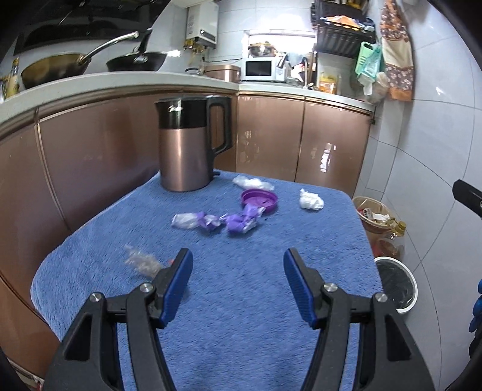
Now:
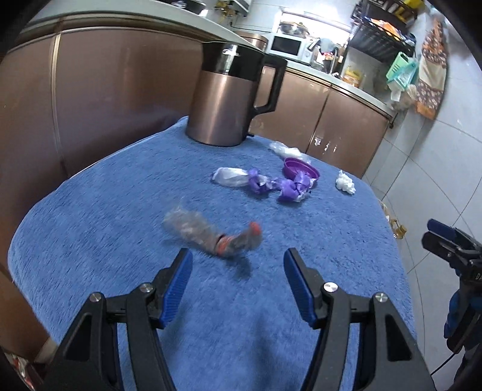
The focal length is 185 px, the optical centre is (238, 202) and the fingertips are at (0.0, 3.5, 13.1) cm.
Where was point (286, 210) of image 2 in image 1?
[233, 242]
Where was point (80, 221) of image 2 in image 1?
[79, 265]
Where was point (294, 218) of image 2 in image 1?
[241, 248]
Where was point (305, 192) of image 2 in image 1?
[252, 222]
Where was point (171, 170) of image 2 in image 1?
[143, 221]
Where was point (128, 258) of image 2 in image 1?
[108, 289]
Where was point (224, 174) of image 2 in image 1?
[179, 220]
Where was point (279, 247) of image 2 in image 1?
[217, 277]
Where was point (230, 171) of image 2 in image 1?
[183, 216]
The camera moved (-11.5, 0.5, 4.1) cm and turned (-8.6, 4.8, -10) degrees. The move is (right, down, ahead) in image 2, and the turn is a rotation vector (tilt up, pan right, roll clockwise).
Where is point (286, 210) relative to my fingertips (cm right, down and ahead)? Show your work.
Same point in image 1: (233, 242)
Lens distortion: small
Without the rotation = (233, 242) rotated by (8.6, -4.8, 10) degrees = (213, 211)
Parallax in x = 213 - 286 = -73 px
Pixels from centre = 213 - 238 = -25 px
Depth = (focal length * move right - pixels from centre * move ahead) / parallax = (185 * (-11.5) - (-25) * 4.1) / (-73) = (-2127.5 - (-102.5)) / (-73) = -2025 / (-73) = 27.7 cm
Right of the camera = (x - centre x) * depth / focal length = (286 - 238) * 27.7 / 185 = 7.2 cm
Down from the camera = (y - centre y) * depth / focal length = (210 - 202) * 27.7 / 185 = 1.2 cm
From the fingertips = (right, down, depth) - fingertips = (7.2, 1.2, 27.7) - (0.0, 3.5, 13.1) = (7.2, -2.3, 14.6) cm
Between the fingers? no
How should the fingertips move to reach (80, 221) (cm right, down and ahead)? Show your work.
Same point in image 1: (79, 265)
Lens distortion: too large to triangulate
Depth by eye: about 16.7 cm
Right of the camera: about -19.6 cm
Down from the camera: about 2.4 cm
From the fingertips = (right, down, depth) - fingertips = (-19.6, 2.4, 16.7) - (0.0, 3.5, 13.1) = (-19.6, -1.1, 3.6) cm
Between the fingers? no
